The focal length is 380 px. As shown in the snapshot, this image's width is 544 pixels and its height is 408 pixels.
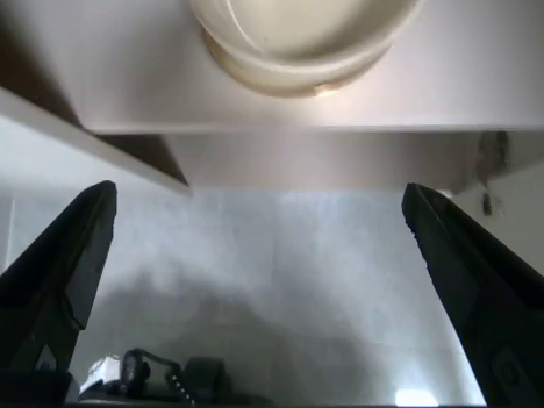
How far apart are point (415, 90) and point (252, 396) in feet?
1.922

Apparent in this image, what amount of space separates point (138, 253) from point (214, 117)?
1.642 ft

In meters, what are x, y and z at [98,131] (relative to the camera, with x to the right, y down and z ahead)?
(-0.155, -0.065, 0.324)

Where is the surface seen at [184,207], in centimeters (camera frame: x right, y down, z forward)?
(-17.2, 0.6, 72.4)

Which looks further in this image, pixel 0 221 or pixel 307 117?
pixel 0 221

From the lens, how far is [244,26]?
0.255 m

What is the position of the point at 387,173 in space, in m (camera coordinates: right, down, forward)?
(0.165, -0.044, 0.569)

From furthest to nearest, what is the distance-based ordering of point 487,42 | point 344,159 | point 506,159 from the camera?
point 344,159
point 506,159
point 487,42

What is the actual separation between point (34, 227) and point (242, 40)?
720mm

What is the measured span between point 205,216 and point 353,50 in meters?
0.522

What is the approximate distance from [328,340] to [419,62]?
19.96 inches

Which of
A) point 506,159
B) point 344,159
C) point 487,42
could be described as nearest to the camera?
point 487,42

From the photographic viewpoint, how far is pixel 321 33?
25.6 cm

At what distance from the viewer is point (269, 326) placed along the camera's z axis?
68.7cm

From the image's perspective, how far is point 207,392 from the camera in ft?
1.643

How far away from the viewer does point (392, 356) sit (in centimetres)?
65.8

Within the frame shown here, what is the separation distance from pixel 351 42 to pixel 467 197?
34.1 cm

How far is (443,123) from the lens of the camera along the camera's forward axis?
295 mm

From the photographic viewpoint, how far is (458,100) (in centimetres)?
29.5

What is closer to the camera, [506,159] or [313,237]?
[506,159]

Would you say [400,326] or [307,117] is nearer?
[307,117]

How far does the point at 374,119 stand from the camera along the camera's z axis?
29.9cm

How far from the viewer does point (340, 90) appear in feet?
0.973
